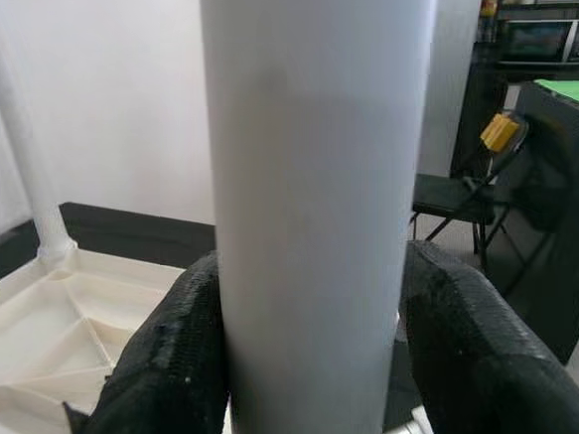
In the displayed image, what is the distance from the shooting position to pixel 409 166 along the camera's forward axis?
0.062 m

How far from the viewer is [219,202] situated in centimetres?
6.5

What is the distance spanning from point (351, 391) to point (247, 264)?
30 mm

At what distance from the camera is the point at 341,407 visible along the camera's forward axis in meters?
0.071

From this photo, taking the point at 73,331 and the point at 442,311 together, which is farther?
the point at 73,331

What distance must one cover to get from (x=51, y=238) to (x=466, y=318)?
1.715 ft

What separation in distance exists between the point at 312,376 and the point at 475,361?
2.6 centimetres

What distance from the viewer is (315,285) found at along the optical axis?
62 mm

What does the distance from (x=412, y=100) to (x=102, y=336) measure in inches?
17.44

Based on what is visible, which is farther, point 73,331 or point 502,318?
point 73,331

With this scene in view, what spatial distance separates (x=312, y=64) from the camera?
0.178ft

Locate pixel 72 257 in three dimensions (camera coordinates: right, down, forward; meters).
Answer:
(-0.271, 0.051, 0.506)

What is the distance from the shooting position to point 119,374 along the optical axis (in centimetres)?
6.1

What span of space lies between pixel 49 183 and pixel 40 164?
2.7 cm

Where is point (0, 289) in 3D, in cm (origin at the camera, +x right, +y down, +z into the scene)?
(-33.0, 8.3, 46.1)

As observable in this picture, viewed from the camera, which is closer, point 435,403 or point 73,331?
point 435,403

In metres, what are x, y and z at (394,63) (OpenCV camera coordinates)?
(0.015, -0.021, 0.056)

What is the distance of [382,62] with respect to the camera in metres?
0.055

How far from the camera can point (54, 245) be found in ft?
1.595

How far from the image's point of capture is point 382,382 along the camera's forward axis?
7.6 cm

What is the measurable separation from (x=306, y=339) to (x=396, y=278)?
0.018 meters
